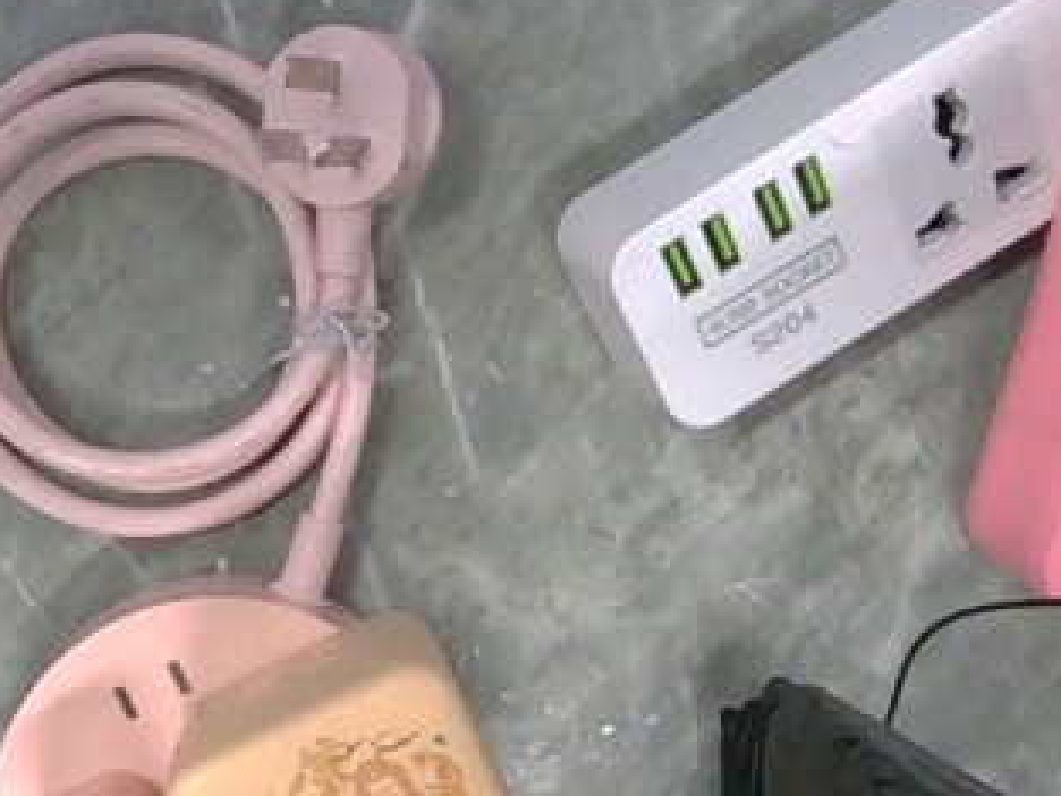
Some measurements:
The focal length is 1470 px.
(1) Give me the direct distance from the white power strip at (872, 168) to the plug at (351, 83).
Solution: Roughly 11 centimetres in a straight line.
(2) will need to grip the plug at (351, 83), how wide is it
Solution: 4 centimetres wide.
